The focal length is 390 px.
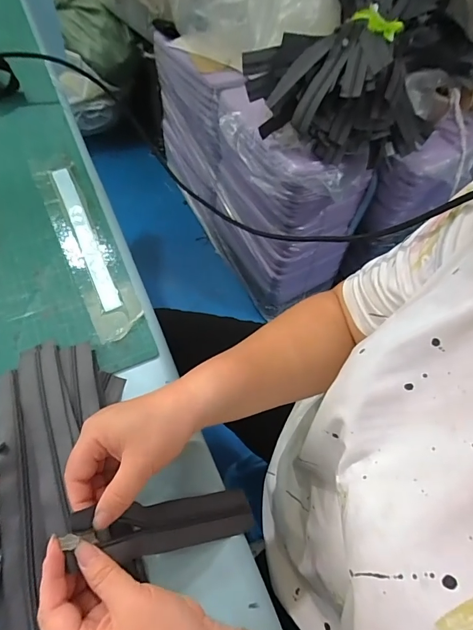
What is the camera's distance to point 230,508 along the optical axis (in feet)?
1.122

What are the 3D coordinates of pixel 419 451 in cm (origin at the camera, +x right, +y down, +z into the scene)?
(11.8, 9.0, 24.5)

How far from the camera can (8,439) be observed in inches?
13.24

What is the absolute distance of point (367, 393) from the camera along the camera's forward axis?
0.273m

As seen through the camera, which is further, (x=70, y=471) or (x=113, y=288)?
(x=113, y=288)

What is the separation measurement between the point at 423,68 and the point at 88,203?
31.18 inches

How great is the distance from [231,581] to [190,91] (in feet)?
3.829

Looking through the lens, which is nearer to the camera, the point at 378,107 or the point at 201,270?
the point at 378,107

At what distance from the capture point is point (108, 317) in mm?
416

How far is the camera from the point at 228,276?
1350 millimetres

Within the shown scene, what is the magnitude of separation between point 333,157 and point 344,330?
0.634 m

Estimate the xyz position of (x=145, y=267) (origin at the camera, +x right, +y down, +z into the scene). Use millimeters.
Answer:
(-301, -149, 1298)

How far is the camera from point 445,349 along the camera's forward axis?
0.245 metres

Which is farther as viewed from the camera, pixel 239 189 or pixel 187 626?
pixel 239 189

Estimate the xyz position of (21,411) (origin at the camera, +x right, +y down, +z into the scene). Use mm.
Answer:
(-202, 93, 355)

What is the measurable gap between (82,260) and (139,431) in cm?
24.6

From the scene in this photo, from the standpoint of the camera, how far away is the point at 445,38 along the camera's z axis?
0.879 meters

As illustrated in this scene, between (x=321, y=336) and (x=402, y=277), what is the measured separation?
0.089 metres

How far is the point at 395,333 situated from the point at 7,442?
13.26 inches

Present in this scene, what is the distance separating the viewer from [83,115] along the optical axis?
4.682ft

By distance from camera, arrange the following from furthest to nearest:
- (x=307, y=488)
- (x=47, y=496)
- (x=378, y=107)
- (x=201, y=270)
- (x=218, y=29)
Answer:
1. (x=201, y=270)
2. (x=218, y=29)
3. (x=378, y=107)
4. (x=307, y=488)
5. (x=47, y=496)

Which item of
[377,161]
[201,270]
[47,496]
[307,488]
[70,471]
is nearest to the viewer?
[70,471]

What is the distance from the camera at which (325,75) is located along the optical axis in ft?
2.651
